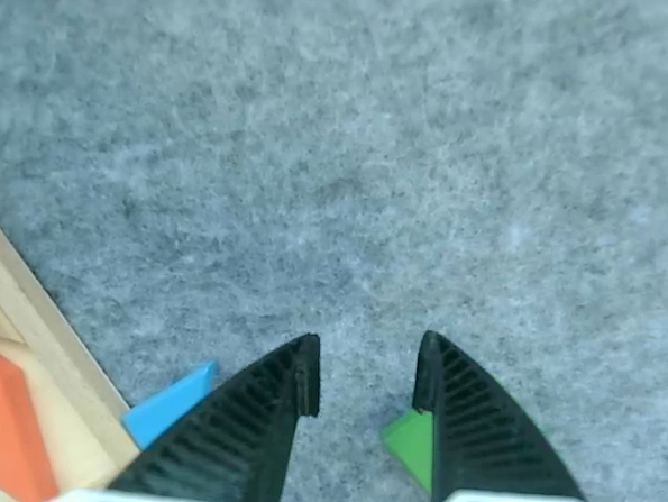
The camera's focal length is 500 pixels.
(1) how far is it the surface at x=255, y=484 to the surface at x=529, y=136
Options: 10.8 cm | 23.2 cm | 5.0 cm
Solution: 10.8 cm
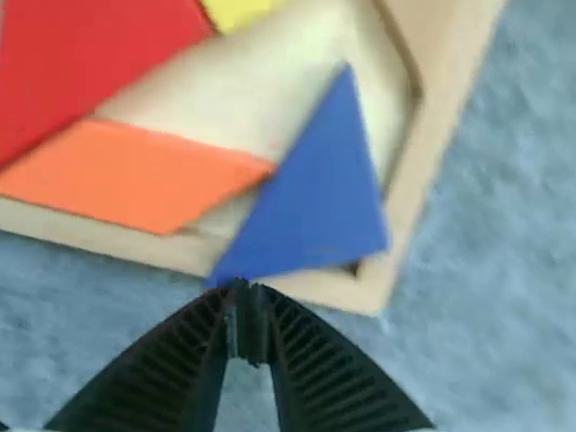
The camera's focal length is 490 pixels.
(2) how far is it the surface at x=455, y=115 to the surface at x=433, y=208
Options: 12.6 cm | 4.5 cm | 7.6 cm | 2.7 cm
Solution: 2.7 cm
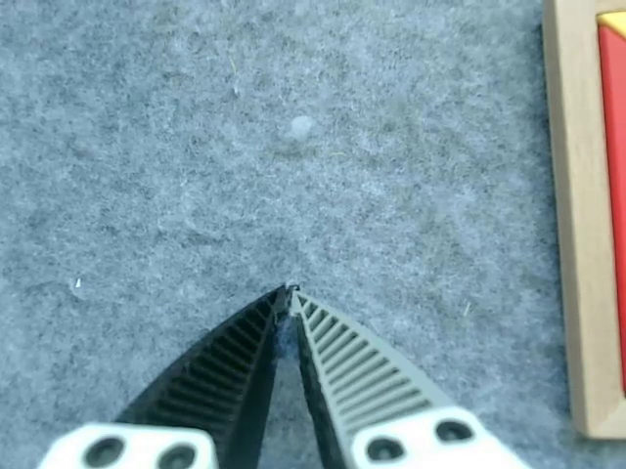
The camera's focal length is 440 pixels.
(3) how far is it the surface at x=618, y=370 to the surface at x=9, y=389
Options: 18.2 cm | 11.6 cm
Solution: 18.2 cm
